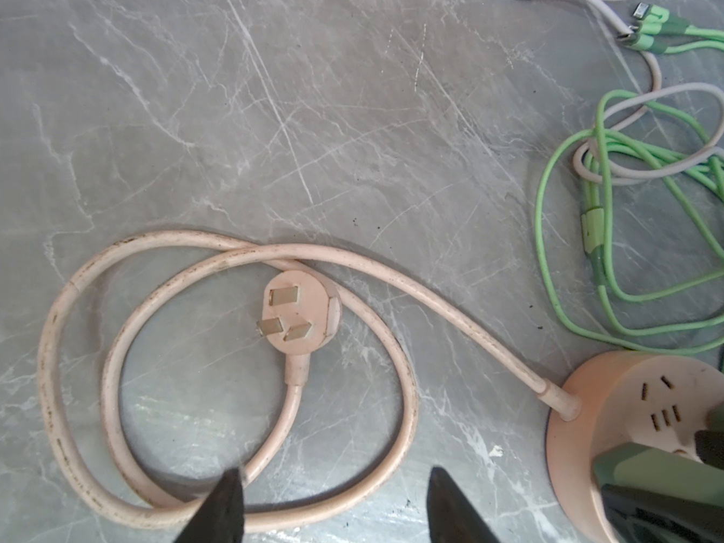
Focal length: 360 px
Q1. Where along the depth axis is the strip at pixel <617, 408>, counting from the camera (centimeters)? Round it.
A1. 18 centimeters

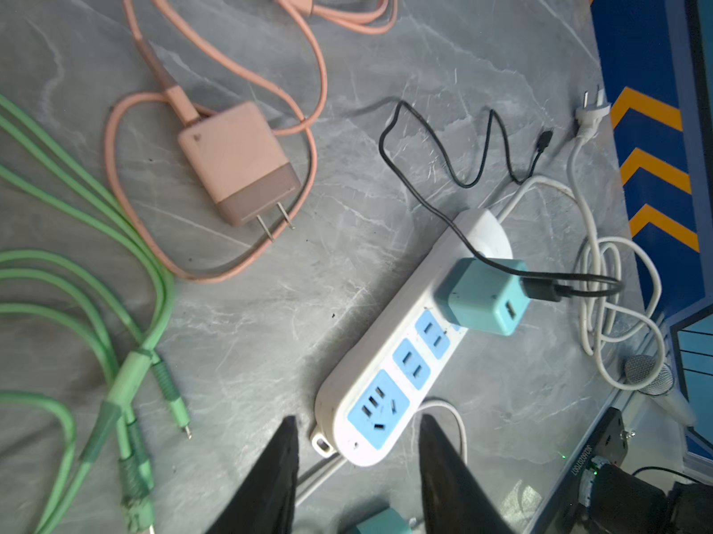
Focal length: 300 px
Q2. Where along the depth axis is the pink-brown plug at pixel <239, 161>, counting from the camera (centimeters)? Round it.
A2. 14 centimeters

